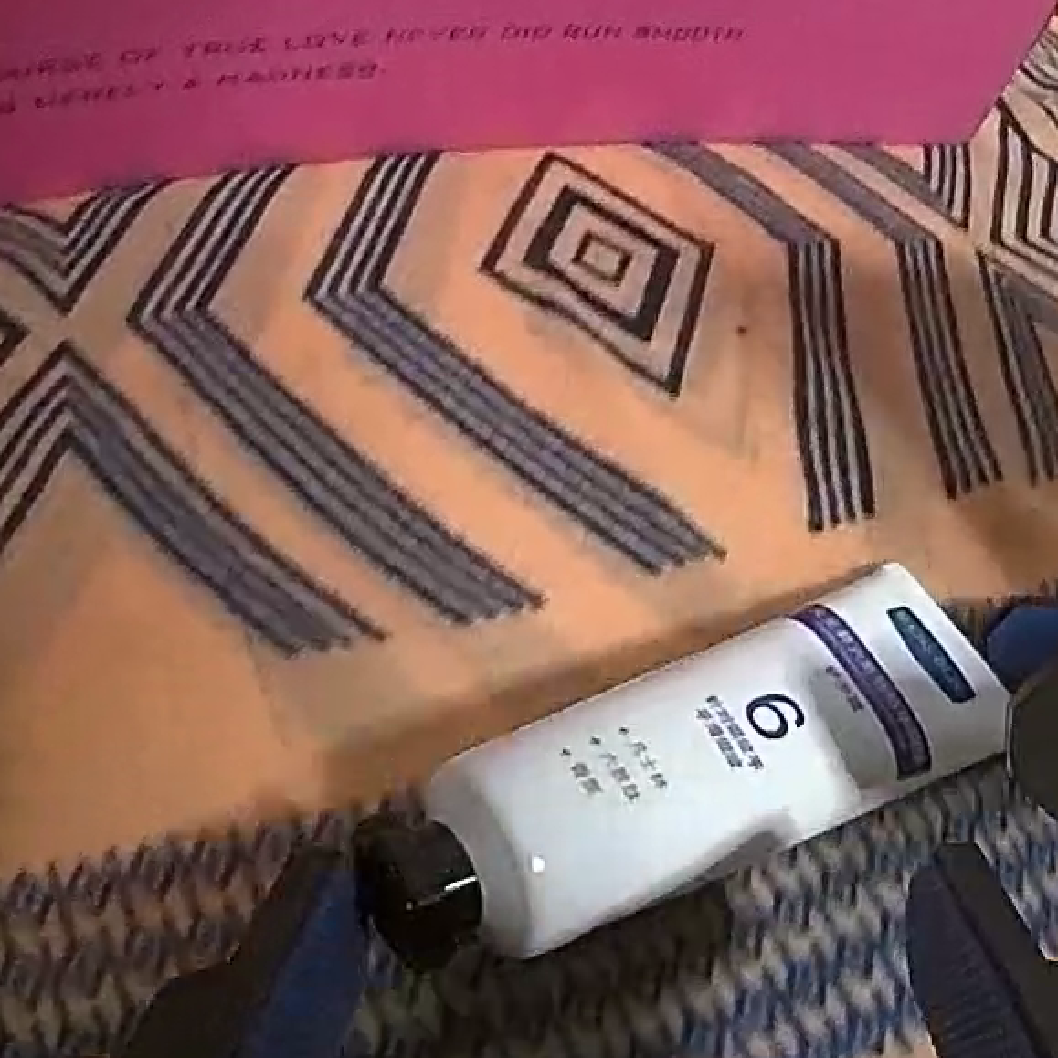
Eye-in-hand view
Question: Wider than 11 mm? I mean the white tube.
A) Yes B) No
Answer: A

